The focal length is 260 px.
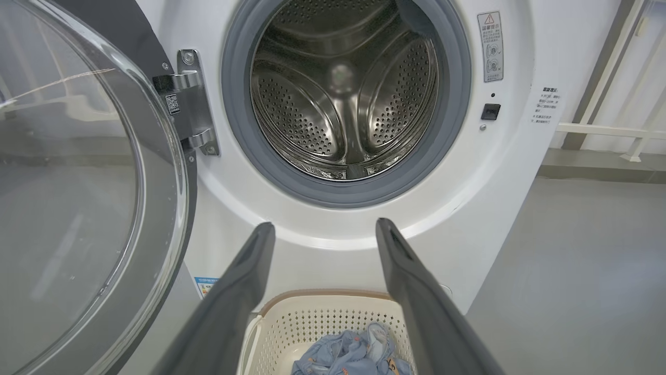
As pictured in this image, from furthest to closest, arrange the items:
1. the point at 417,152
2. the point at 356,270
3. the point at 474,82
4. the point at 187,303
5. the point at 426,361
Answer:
the point at 187,303 > the point at 356,270 > the point at 417,152 > the point at 474,82 > the point at 426,361

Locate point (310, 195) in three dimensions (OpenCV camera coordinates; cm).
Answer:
(-3.4, 2.0, 41.4)

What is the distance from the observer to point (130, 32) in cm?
22.2

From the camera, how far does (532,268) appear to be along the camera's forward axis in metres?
0.694

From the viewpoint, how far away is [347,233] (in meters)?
0.449

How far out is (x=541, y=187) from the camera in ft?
3.606

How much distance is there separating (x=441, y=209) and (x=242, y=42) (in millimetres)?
370

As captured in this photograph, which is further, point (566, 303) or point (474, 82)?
point (566, 303)

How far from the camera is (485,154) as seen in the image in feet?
1.217

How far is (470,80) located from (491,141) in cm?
9.4

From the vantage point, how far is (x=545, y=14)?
270mm

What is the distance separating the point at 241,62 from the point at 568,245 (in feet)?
3.374

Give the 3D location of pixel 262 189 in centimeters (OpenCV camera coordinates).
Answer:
(-10.8, 1.0, 40.3)

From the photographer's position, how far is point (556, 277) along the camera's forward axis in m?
0.663

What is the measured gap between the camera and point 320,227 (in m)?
0.443

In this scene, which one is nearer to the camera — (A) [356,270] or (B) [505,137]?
(B) [505,137]

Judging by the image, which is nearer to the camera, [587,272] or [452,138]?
[452,138]

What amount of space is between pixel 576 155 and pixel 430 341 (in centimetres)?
170.5

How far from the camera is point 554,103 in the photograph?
0.318 m

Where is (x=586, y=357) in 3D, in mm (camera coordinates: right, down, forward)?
(510, 347, 481)

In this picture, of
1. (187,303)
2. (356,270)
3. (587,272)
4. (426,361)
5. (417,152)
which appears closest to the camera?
(426,361)

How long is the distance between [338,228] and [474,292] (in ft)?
1.018

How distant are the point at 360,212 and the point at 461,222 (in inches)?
6.42
